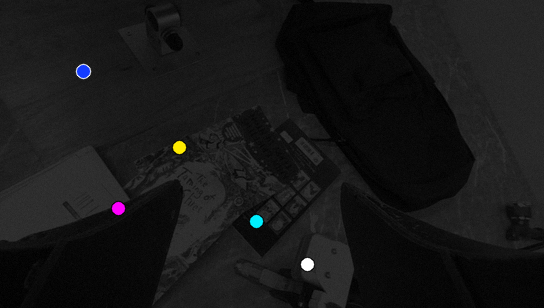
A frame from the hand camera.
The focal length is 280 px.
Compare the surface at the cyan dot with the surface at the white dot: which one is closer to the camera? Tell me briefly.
The surface at the white dot is nearer the lens.
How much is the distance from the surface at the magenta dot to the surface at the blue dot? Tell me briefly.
The distance is about 37.7 centimeters.
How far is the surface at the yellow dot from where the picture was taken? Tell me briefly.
About 37.1 centimeters from the camera.
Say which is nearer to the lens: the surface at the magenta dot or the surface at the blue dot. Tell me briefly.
The surface at the magenta dot is closer to the camera.
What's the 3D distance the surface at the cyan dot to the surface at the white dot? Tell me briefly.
Close to 17.7 centimeters.
